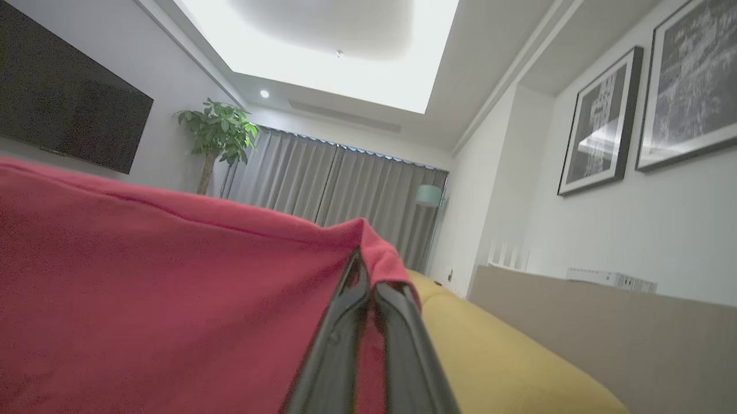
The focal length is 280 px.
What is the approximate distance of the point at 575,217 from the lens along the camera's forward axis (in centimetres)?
133.9

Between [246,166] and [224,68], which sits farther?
[246,166]

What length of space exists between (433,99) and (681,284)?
243.2 cm

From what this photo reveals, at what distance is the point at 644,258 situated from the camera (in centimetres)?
90.7

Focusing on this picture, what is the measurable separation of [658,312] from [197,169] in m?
3.891

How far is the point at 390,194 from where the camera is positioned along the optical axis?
3.829 m

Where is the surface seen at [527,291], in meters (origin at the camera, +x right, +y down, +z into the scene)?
(0.623, 0.242, 1.109)

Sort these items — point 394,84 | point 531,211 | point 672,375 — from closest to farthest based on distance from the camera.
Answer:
point 672,375, point 531,211, point 394,84

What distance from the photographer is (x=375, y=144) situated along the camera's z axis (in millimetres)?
3807

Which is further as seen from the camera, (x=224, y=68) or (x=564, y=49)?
(x=224, y=68)

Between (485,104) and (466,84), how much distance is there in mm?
284

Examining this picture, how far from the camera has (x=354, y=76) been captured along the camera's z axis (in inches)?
110.69

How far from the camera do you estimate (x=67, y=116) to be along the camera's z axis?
1.859 metres

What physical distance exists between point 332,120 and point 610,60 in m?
3.088

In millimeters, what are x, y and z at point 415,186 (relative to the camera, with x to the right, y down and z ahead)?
(626, -599, 3819)

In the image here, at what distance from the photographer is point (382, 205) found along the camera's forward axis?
12.560 ft

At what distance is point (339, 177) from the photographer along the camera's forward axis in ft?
12.709

